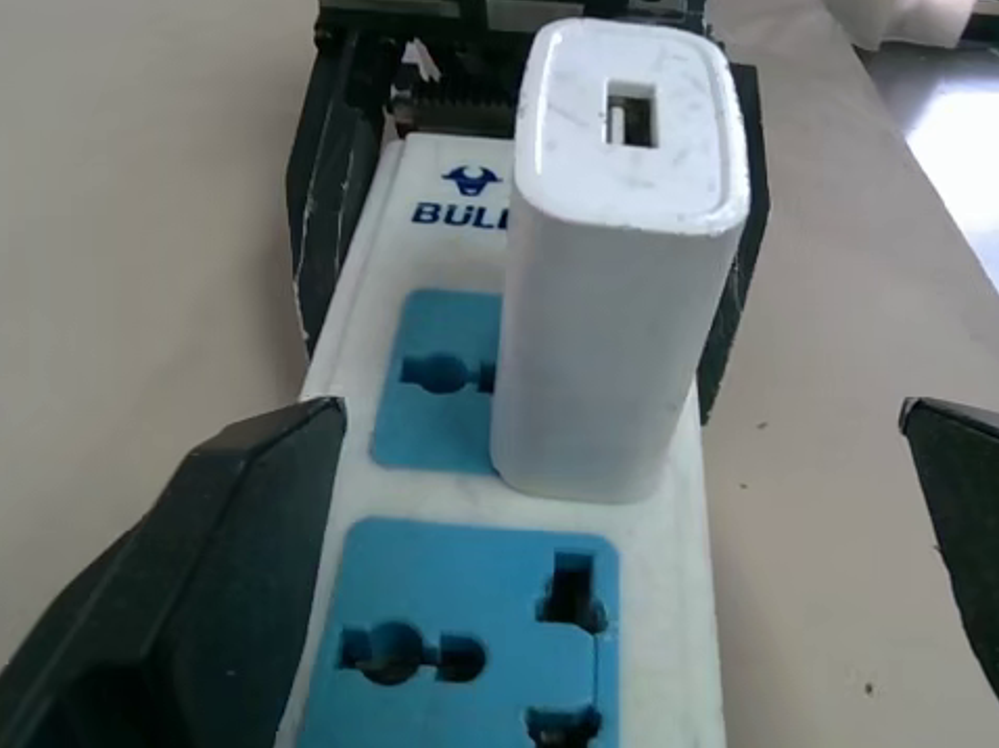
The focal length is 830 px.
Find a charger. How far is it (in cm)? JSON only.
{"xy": [617, 262], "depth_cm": 7.7}
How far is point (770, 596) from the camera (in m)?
0.136
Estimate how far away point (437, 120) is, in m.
0.163
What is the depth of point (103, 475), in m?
0.140
